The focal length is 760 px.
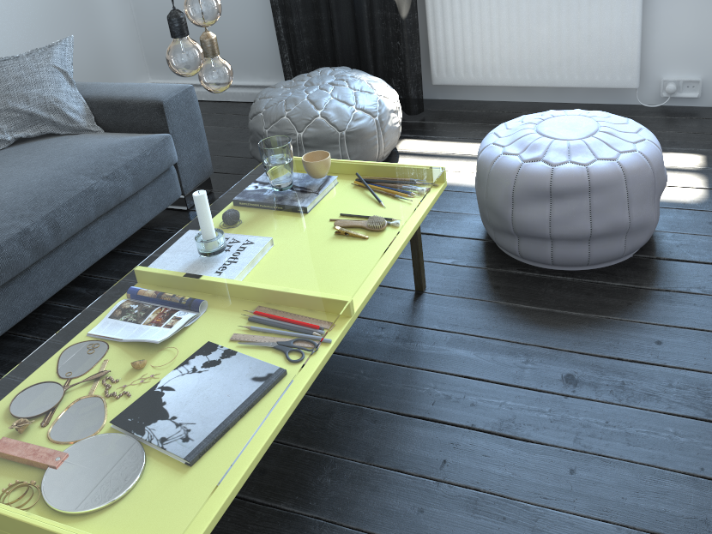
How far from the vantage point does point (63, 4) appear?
12.4 feet

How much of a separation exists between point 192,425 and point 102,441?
1.27 meters

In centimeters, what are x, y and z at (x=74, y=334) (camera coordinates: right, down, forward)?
(-443, 105, 1213)

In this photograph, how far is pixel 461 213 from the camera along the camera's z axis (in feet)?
9.17

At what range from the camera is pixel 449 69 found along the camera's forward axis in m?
3.67

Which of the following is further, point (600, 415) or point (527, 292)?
point (527, 292)

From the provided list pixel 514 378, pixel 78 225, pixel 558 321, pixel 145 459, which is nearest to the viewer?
pixel 514 378

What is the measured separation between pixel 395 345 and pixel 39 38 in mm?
2623

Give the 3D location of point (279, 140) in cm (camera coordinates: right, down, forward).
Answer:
(-23, -37, 221)

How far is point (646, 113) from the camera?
3.39 metres

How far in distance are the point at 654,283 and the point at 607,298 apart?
16 cm

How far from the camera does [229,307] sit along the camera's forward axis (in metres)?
11.6

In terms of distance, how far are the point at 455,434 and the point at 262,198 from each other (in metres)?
10.5

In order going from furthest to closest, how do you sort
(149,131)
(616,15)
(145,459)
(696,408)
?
(145,459) → (616,15) → (149,131) → (696,408)

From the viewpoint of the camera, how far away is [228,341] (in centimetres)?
1144

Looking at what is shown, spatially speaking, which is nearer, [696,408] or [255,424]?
[696,408]

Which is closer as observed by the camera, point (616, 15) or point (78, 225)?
point (78, 225)

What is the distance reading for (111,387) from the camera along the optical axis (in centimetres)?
1135

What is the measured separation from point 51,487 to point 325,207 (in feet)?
17.8

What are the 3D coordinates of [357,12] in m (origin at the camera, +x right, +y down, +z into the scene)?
(0.01, -1.22, 3.51)

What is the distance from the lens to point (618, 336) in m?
2.10

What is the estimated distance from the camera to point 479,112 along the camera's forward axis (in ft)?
12.0

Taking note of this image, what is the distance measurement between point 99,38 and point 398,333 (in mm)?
2763
